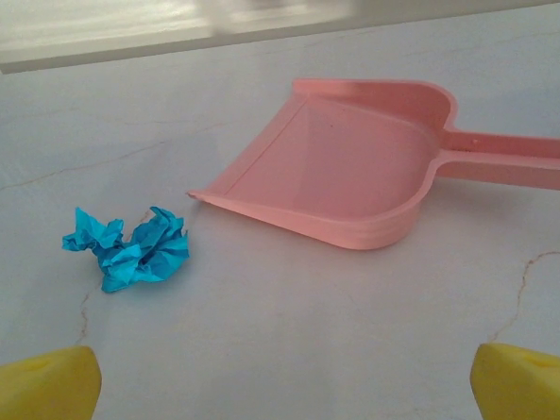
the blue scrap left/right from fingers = 6.9 cm to the left.
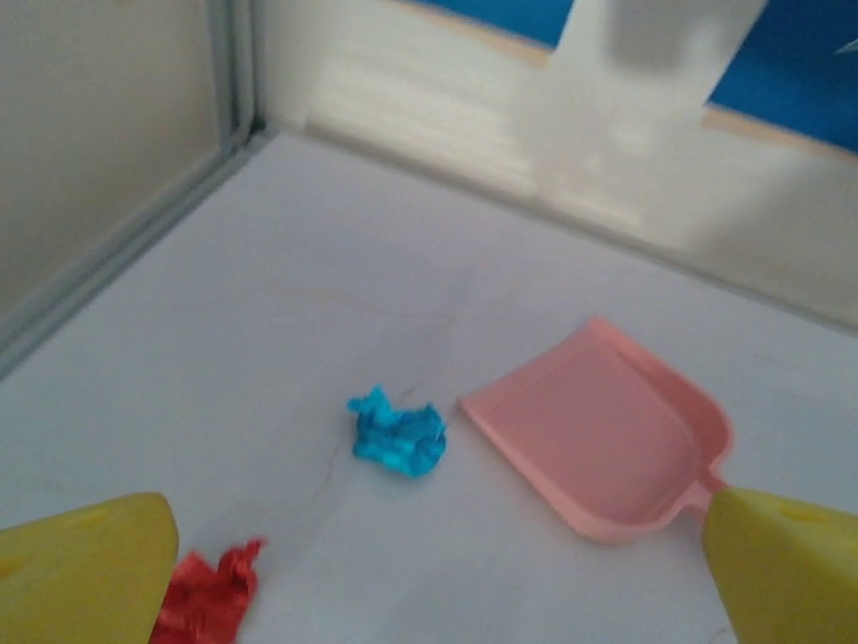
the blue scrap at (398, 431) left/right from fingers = 2.0 cm to the left.
